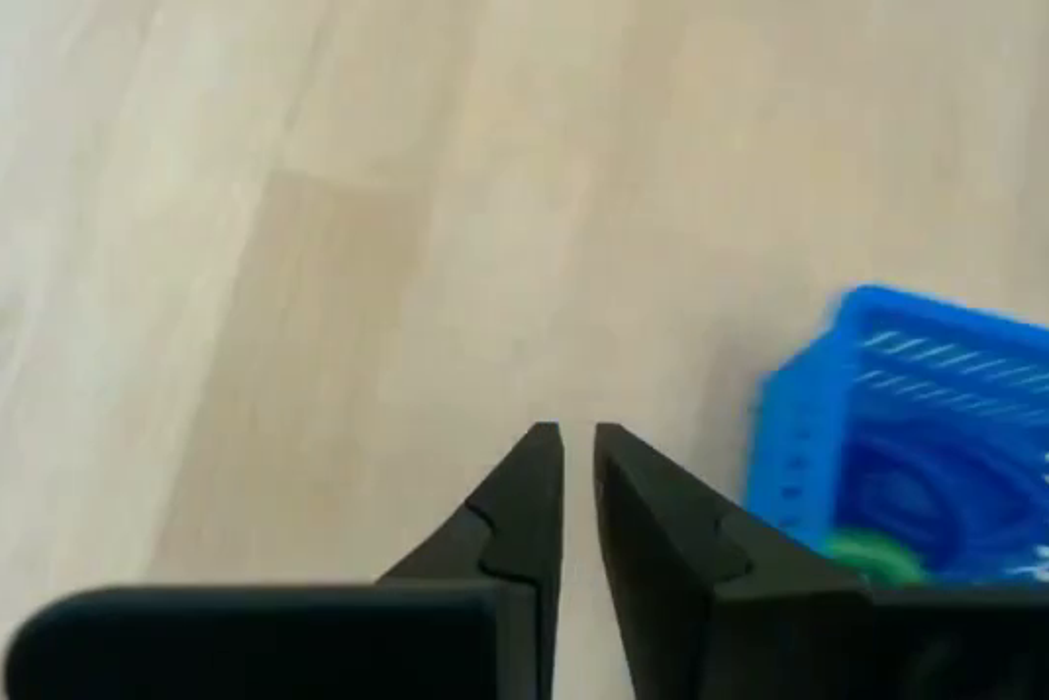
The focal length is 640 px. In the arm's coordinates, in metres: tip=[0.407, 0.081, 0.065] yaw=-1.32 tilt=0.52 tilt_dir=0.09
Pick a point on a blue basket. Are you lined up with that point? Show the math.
Blue basket: at (951, 463)
Spot straight below the gripper: (537, 447)
Error right in the image: about 0.118 m
Error up in the image: about -0.004 m
Image right, in the arm's axes = (cos(yaw), sin(yaw)) = (cos(-1.32), sin(-1.32)) = (0.248, -0.969)
Image up, in the arm's axes = (-sin(yaw), cos(yaw)) = (0.969, 0.248)
Move = error right * image right + error up * image up = 0.118 * (0.248, -0.969) + (-0.004) * (0.969, 0.248) = (0.025, -0.115) m
Target = tip + move = (0.407, 0.081) + (0.025, -0.115) = (0.432, -0.034) m
Distance to move = sqrt(0.025^2 + (-0.115)^2) = 0.118 m
Lined up (within 0.02 m)? 0.118 >= 0.02, so no
